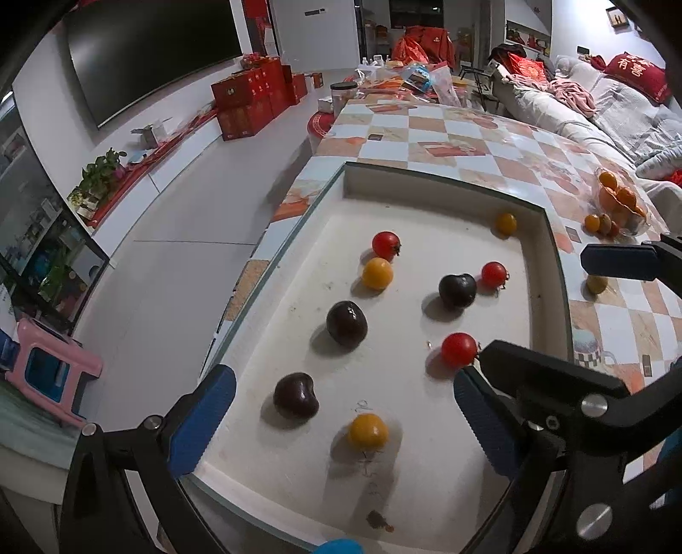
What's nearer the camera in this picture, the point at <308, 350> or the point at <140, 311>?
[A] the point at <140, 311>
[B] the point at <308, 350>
[B]
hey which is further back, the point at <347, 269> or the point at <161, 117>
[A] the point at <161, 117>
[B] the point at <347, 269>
[A]
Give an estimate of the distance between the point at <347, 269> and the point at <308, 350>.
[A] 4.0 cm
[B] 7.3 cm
[B]
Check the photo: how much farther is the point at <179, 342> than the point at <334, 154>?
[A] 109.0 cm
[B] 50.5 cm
[B]
